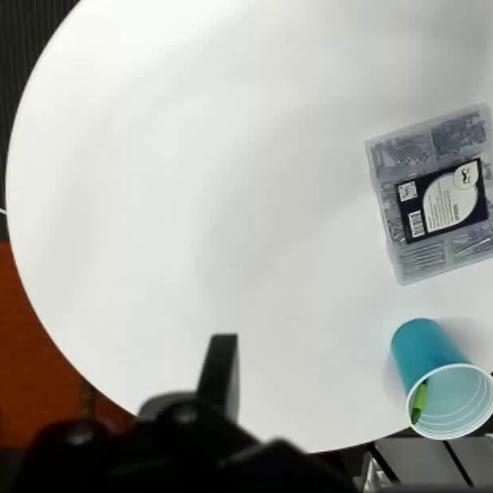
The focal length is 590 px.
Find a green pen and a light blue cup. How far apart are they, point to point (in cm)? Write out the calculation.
Green pen: pixel (421, 390), depth ≈ 61.8 cm
Light blue cup: pixel (460, 406), depth ≈ 63.5 cm
Offset in the image plane ≈ 5.0 cm
Depth offset = 63.5 - 61.8 = 1.7 cm
Total distance = √(offset in the image plane² + depth offset²) = √(5.0² + 1.7²) = 5.3 cm
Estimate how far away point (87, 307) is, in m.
0.637
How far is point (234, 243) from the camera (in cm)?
61.2
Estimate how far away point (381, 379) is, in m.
0.718
